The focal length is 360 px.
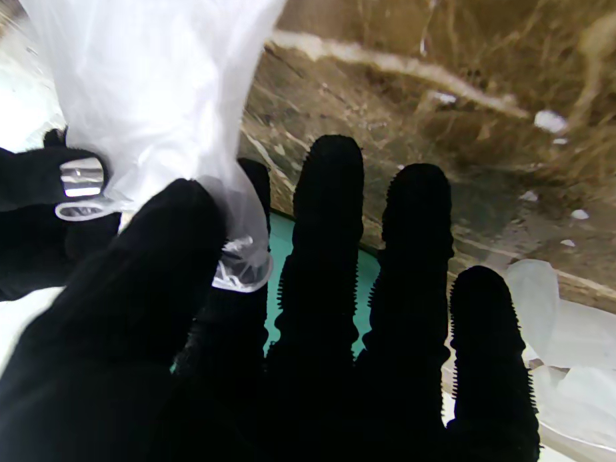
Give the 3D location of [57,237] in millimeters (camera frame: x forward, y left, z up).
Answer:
(168, 122, -3)

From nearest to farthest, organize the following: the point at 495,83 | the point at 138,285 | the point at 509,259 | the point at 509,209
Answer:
1. the point at 138,285
2. the point at 495,83
3. the point at 509,209
4. the point at 509,259

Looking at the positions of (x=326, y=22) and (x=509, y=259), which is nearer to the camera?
(x=326, y=22)

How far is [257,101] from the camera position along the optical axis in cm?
14.1

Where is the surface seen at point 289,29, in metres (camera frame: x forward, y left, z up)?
(0.104, 0.006, 0.057)

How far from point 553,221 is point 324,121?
0.078 metres

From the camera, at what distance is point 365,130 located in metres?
0.124

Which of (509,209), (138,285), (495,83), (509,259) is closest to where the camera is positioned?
(138,285)

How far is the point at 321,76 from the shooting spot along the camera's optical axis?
0.113 metres

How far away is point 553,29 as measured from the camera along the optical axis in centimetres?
7.1

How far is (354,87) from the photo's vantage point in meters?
0.110

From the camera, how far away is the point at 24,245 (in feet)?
0.524

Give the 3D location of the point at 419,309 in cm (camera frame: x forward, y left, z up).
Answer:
(10.7, -3.2, -2.3)

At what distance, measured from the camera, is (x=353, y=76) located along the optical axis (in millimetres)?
106

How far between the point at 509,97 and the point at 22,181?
15.2 cm

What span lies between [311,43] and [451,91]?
40 millimetres

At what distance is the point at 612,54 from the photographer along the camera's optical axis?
70mm

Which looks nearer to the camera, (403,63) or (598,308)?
(403,63)

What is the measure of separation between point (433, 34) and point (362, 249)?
13.0 cm

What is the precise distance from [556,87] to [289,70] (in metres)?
0.072

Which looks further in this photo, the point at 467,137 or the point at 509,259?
the point at 509,259

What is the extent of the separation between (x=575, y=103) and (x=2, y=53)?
14.86 inches

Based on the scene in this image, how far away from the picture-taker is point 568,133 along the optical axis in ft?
0.287
